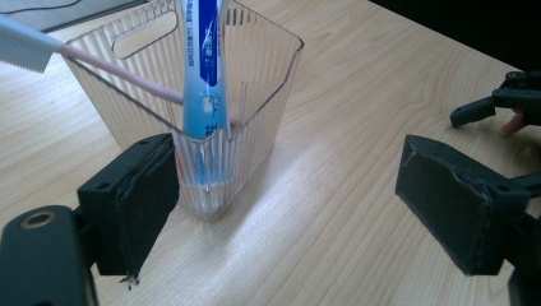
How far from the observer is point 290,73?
7.24 inches

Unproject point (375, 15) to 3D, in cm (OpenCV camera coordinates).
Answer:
(17.2, -22.5, 45.0)

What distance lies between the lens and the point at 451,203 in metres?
0.07

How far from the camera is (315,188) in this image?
0.24 m

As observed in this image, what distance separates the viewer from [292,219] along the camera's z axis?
220mm

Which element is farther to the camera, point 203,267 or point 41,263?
point 203,267

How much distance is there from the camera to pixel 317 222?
0.22 m

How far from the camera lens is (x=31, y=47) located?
0.12 metres

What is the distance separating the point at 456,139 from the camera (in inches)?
11.76

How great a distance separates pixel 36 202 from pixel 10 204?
0.02 meters

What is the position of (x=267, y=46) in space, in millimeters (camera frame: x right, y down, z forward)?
(-2, -77, 199)

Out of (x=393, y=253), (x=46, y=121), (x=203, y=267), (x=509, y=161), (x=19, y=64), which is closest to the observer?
(x=19, y=64)

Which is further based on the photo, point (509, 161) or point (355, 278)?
point (509, 161)

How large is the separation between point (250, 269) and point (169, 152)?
133 mm

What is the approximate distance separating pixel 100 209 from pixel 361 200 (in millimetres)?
211

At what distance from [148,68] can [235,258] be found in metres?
0.15

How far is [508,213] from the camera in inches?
2.49
